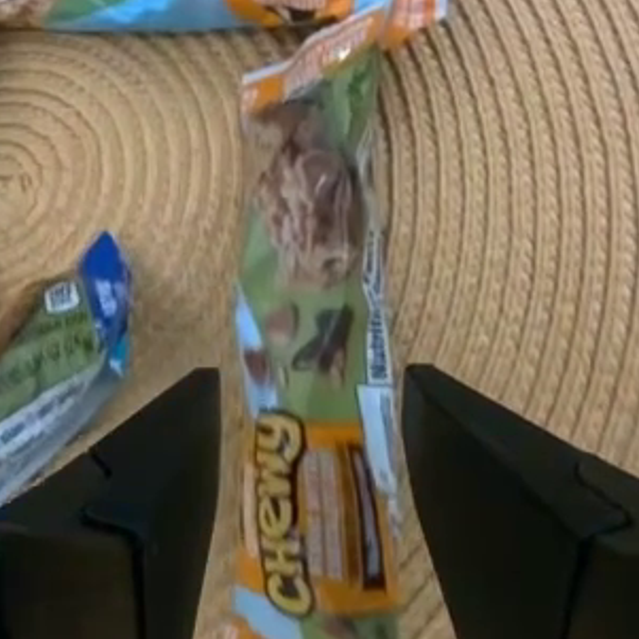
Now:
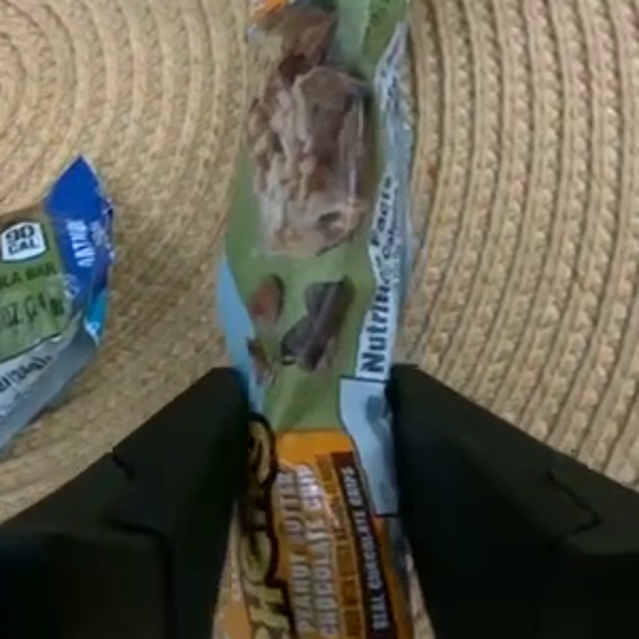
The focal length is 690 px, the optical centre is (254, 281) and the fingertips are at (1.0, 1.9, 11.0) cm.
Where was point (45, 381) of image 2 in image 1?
[79, 407]
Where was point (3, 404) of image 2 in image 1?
[47, 424]
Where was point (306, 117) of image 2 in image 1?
[307, 187]
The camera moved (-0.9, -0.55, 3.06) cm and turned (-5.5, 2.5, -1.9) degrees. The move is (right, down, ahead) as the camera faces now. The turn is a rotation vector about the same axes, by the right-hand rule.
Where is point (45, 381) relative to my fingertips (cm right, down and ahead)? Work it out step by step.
Match in image 1: (79, 407)
Lens distortion: small
Without the rotation = (79, 407) rotated by (5.5, -2.5, 1.9) degrees = (46, 334)
Disparity in y = 334 − 381 = -47 px
Pixels from centre = 334 − 281 = 53 px
Depth = (focal length × move down − pixels from centre × move ahead) / disparity = (690 × (-0.55) − 53 × 3.06) / (-47) = (-379.5 − 162.18) / (-47) = -541.68 / (-47) = 11.5 cm
Right of the camera = (x − centre x) × depth / focal length = (45 − 254) × 11.5 / 690 = -3.5 cm
Down from the camera = (y − centre y) × depth / focal length = (381 − 281) × 11.5 / 690 = 1.7 cm
From the fingertips = (right, down, depth) − fingertips = (-3.5, 1.7, 11.5) − (1.0, 1.9, 11.0) = (-4.5, -0.2, 0.5) cm
Is that point where the fingertips would close? maybe
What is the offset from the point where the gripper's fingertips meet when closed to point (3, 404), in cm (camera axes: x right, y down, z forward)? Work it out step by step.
Match in image 1: (47, 424)
Lens distortion: small
Without the rotation = (47, 424) rotated by (5.5, -2.5, 1.9) degrees = (13, 350)
Disparity in y = 350 − 404 = -54 px
Pixels from centre = 350 − 281 = 69 px
Depth = (focal length × move down − pixels from centre × move ahead) / disparity = (690 × (-0.55) − 69 × 3.06) / (-54) = (-379.5 − 211.14) / (-54) = -590.64 / (-54) = 10.9 cm
Right of the camera = (x − centre x) × depth / focal length = (3 − 254) × 10.9 / 690 = -4.0 cm
Down from the camera = (y − centre y) × depth / focal length = (404 − 281) × 10.9 / 690 = 1.9 cm
From the fingertips = (right, down, depth) − fingertips = (-4.0, 1.9, 10.9) − (1.0, 1.9, 11.0) = (-5.0, 0.0, -0.1) cm
Is that point where the fingertips would close? maybe
